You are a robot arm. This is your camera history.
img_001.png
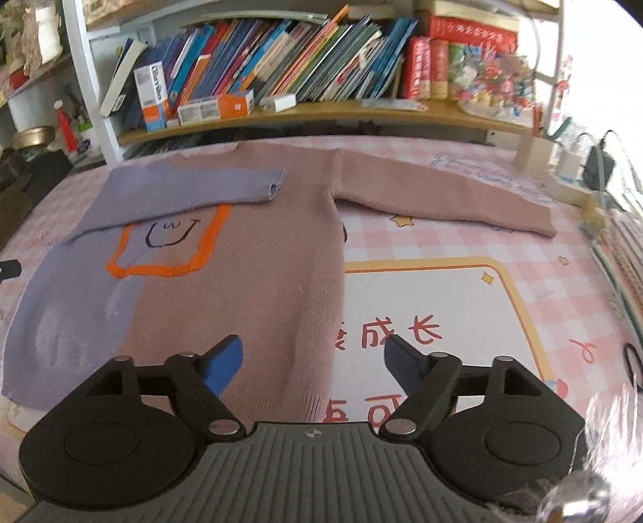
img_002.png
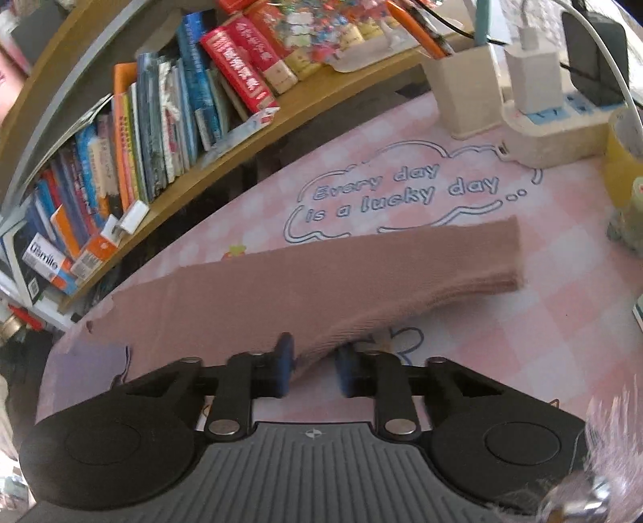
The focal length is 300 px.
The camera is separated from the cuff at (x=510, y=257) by 128 mm.
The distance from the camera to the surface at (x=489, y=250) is 137 mm.
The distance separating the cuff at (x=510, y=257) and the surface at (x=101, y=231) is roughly 525 mm.
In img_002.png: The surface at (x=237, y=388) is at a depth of 71 mm.
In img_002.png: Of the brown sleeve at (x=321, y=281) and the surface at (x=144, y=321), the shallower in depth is the brown sleeve at (x=321, y=281).
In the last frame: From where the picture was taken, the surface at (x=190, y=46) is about 270 mm away.
